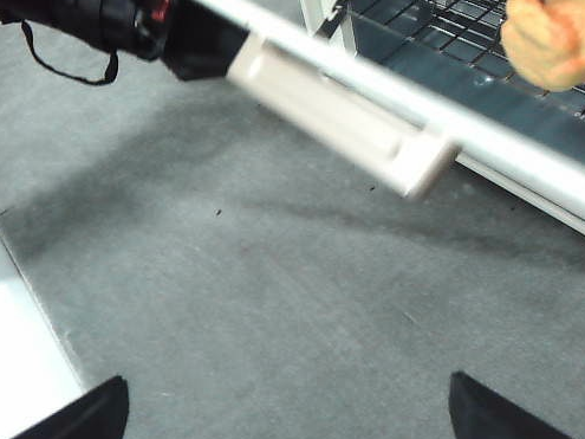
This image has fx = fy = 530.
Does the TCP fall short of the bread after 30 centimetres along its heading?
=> no
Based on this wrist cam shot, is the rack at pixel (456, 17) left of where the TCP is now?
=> no
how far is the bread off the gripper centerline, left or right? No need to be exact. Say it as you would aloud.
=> right by twelve centimetres
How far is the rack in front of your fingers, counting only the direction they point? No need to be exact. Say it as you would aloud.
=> thirty-seven centimetres
